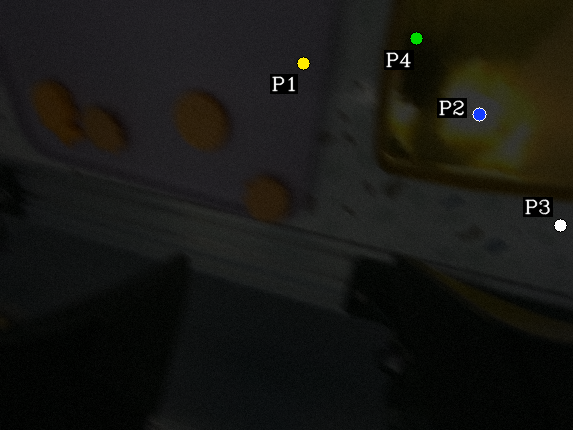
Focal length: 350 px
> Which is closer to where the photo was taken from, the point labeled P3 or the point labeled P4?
point labeled P4
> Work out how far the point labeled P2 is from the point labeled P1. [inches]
5
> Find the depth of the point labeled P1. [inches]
10
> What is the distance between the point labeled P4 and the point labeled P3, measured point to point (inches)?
7
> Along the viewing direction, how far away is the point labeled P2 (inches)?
9
